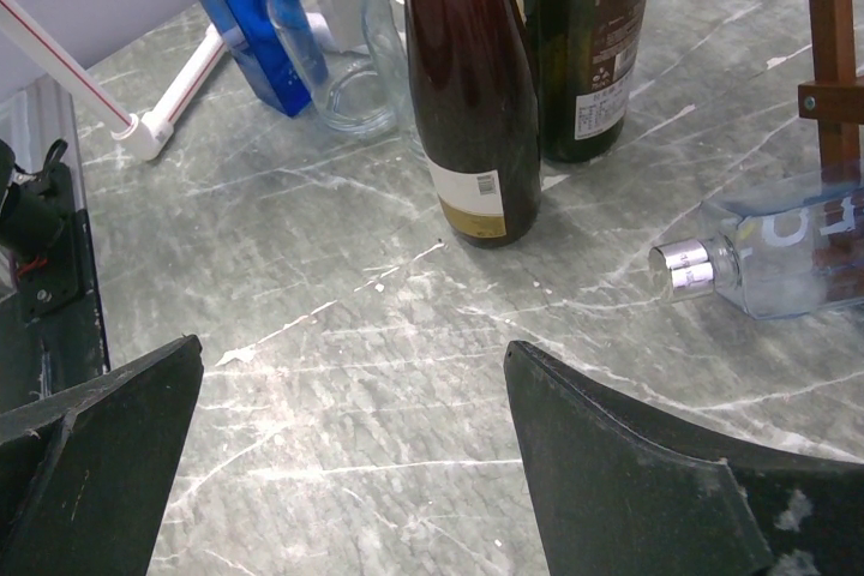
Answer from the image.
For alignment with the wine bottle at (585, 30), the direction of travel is right.
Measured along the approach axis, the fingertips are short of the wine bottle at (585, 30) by 23.0cm.
